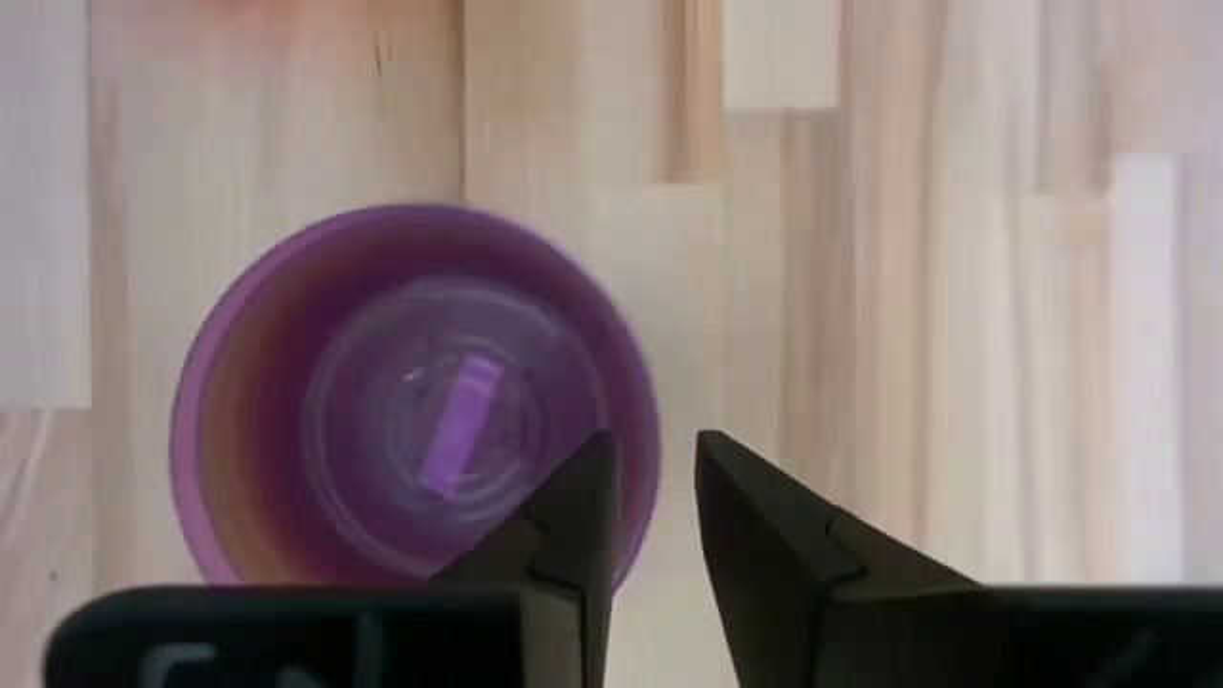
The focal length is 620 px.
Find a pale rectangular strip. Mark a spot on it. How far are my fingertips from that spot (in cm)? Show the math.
Where the fingertips would meet: pixel (669, 452), depth ≈ 10.9 cm
Pale rectangular strip: pixel (784, 31), depth ≈ 22.3 cm
Forward = object depth - fingertip depth = 22.3 - 10.9 = 11.4 cm
Right of the fingertips ≈ 5.3 cm
Down from the fingertips ≈ -13.3 cm
Total distance = sqrt(forward^2 + right^2 + down^2) = sqrt(11.4^2 + 5.3^2 + (-13.3)^2) = 18.3 cm
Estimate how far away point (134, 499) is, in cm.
22.5
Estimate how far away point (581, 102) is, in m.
0.223
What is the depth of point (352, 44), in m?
0.224
